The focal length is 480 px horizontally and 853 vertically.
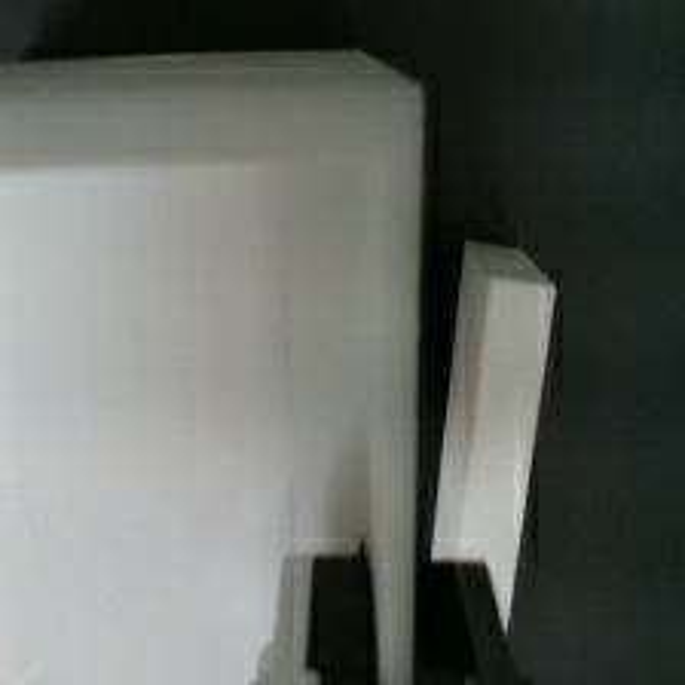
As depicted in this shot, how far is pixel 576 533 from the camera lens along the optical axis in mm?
201

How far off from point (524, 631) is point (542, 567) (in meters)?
0.019

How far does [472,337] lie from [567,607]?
0.308 ft

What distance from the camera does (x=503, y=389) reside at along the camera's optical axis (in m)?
0.155

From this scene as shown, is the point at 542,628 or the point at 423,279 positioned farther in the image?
the point at 542,628

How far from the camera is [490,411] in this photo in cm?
15.6

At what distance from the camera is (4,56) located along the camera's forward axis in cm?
15.4

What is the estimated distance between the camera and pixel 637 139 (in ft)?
0.567

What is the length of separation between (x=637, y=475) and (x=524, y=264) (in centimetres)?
8.0

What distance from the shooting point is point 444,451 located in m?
0.186

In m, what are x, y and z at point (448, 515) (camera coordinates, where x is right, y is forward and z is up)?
(0.037, 0.179, -0.037)

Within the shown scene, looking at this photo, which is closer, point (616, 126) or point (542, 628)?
point (616, 126)

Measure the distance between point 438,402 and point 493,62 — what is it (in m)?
0.071

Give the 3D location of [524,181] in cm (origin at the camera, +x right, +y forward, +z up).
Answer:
(6.3, 17.4, 3.1)

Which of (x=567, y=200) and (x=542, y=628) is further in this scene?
(x=542, y=628)

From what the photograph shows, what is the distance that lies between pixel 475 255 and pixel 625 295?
0.205 feet

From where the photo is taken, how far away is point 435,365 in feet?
0.590

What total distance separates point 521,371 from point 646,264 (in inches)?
2.62

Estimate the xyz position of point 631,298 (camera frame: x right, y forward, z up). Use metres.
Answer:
(0.108, 0.184, 0.008)

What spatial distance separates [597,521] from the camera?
0.658 ft

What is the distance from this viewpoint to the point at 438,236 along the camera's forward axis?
6.88 inches
